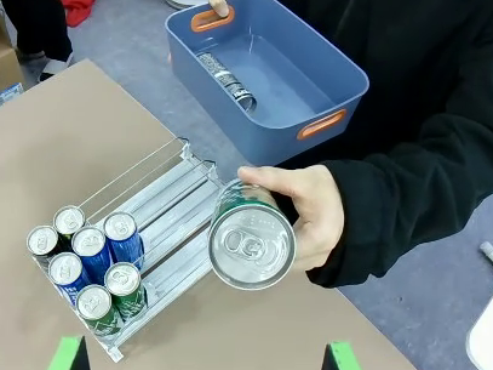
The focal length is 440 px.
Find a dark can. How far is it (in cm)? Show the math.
Location: (127, 245)
Endpoints: (111, 246), (139, 236)
Apparent size = sqrt((139 - 111)**2 + (246 - 236)**2) = 30 px
Actual size ~ 4.6 cm
Depth = focal length * actual size / apparent size = 440 * 4.6 / 30 = 67.5 cm
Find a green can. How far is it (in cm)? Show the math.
Location: (97, 309)
Endpoints: (83, 318), (113, 305)
Apparent size = sqrt((113 - 83)**2 + (318 - 305)**2) = 33 px
Actual size ~ 4.7 cm
Depth = focal length * actual size / apparent size = 440 * 4.7 / 33 = 62.7 cm
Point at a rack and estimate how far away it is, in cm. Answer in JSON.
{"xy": [170, 191], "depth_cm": 85.2}
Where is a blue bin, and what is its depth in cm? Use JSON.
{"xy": [308, 87], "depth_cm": 64.6}
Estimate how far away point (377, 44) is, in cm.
58.5
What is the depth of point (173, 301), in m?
0.747
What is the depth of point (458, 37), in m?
0.512
